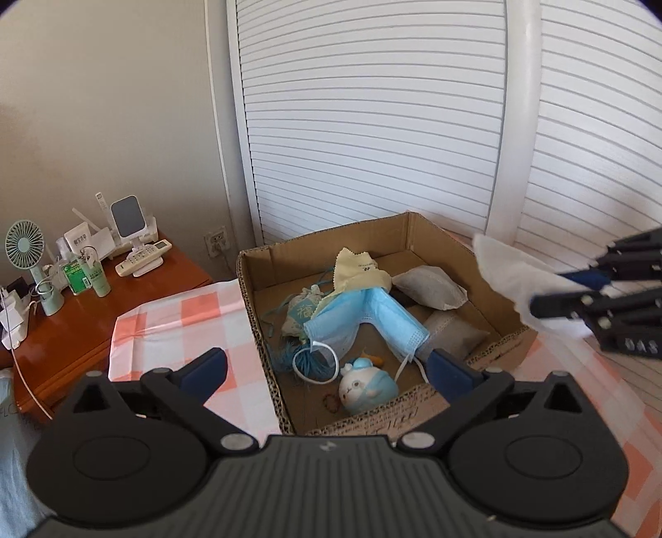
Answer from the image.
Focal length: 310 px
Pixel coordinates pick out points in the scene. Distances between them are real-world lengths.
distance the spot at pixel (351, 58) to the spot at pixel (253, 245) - 756 mm
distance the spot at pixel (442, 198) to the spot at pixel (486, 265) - 365 mm
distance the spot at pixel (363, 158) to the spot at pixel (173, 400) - 615 mm
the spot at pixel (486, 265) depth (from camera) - 202 mm
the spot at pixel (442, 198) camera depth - 525 mm
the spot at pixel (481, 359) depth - 210 mm
